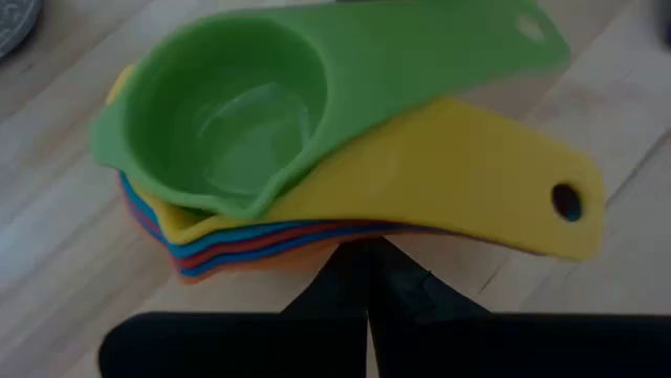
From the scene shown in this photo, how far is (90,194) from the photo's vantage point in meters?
0.170

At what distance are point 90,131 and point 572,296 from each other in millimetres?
243

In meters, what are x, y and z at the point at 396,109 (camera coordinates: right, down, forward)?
(0.014, -0.020, 0.083)

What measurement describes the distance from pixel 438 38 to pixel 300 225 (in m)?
0.064

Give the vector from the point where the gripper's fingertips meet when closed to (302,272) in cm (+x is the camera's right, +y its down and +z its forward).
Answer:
(-2.5, 1.5, 3.5)

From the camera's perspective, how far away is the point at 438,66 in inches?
3.52

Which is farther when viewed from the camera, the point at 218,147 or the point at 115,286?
the point at 115,286

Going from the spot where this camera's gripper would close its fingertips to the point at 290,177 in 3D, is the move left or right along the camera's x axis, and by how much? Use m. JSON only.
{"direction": "left", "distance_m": 0.021}

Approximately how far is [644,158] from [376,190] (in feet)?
0.450

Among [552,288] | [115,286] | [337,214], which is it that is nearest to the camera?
[337,214]

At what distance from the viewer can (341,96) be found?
0.084 meters

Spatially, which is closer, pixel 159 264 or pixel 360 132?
pixel 360 132

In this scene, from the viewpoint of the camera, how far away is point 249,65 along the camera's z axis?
0.104m

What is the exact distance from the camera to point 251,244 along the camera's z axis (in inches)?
3.48

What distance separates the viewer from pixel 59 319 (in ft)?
0.496

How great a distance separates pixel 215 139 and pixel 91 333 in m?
0.114

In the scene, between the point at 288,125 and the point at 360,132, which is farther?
the point at 288,125

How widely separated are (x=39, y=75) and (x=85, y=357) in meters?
0.168

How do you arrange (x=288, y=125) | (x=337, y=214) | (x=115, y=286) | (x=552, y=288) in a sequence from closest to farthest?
(x=337, y=214), (x=288, y=125), (x=552, y=288), (x=115, y=286)

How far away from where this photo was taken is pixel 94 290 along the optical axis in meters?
0.154

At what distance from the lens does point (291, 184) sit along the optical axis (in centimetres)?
8.0

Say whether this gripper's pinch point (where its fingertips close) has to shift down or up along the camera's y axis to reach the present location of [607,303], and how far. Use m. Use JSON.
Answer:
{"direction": "down", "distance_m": 0.023}

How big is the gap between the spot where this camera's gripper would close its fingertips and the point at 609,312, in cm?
9.6

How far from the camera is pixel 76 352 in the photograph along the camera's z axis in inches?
5.74

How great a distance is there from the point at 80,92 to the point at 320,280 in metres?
0.203

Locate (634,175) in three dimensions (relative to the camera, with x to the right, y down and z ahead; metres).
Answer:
(0.124, -0.007, 0.140)

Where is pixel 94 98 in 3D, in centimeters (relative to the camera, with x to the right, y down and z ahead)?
(-13.8, -5.4, 19.0)
